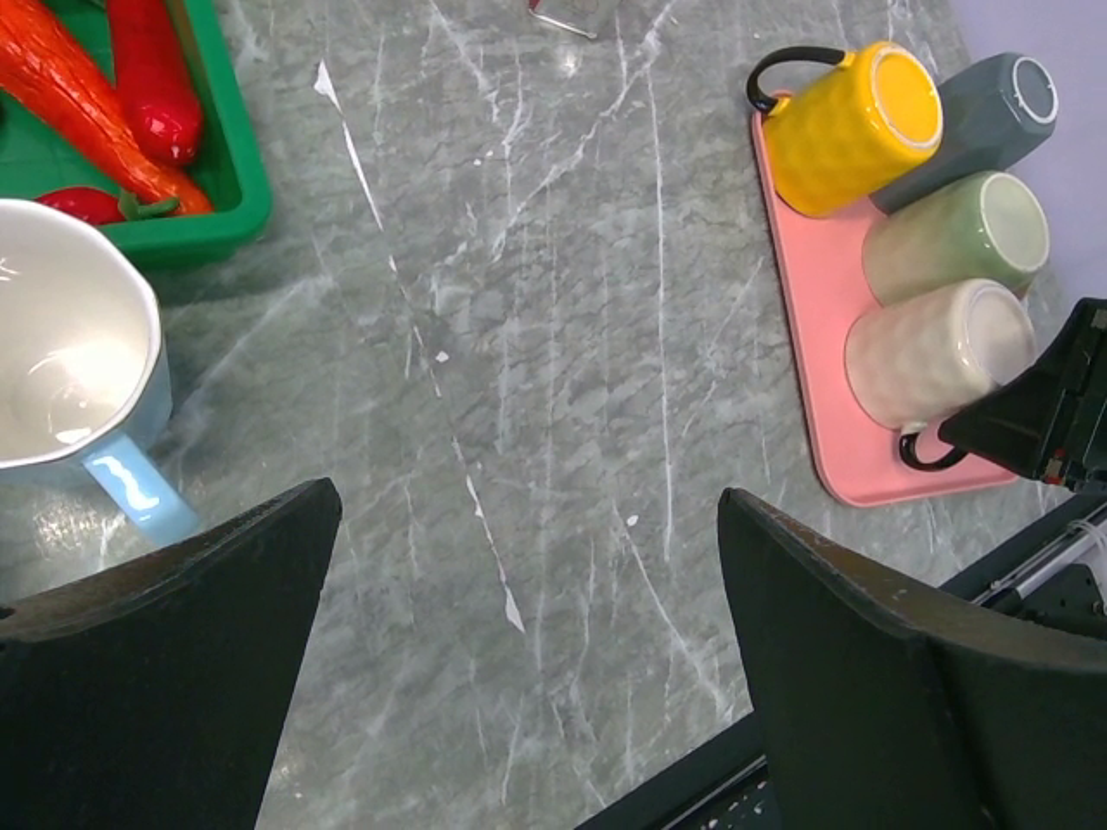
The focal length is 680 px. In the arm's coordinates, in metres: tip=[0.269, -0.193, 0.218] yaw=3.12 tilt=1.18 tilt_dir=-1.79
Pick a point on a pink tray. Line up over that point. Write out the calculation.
Pink tray: at (858, 466)
Spot straight below the gripper: (364, 550)
Gap right in the image ≈ 0.331 m
Gap up in the image ≈ 0.069 m
Image right, in the arm's axes = (cos(yaw), sin(yaw)) = (cos(3.12), sin(3.12)) = (-1.000, 0.022)
Image up, in the arm's axes = (-sin(yaw), cos(yaw)) = (-0.022, -1.000)
Move = gap right * image right + gap up * image up = 0.331 * (-1.000, 0.022) + 0.069 * (-0.022, -1.000) = (-0.333, -0.062) m
Target = tip + move = (0.269, -0.193) + (-0.333, -0.062) = (-0.064, -0.255) m
Length of the move = sqrt((-0.333)^2 + (-0.062)^2) = 0.339 m
Lined up before moving (within 0.02 m)? 0.339 >= 0.02, so no
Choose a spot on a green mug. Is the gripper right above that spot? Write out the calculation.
Green mug: at (981, 229)
Spot straight below the gripper: (364, 550)
Gap right in the image ≈ 0.357 m
Gap up in the image ≈ 0.213 m
Image right, in the arm's axes = (cos(yaw), sin(yaw)) = (cos(3.12), sin(3.12)) = (-1.000, 0.022)
Image up, in the arm's axes = (-sin(yaw), cos(yaw)) = (-0.022, -1.000)
Move = gap right * image right + gap up * image up = 0.357 * (-1.000, 0.022) + 0.213 * (-0.022, -1.000) = (-0.362, -0.205) m
Target = tip + move = (0.269, -0.193) + (-0.362, -0.205) = (-0.093, -0.398) m
Length of the move = sqrt((-0.362)^2 + (-0.205)^2) = 0.416 m
Lined up (within 0.02 m)? 0.416 >= 0.02, so no
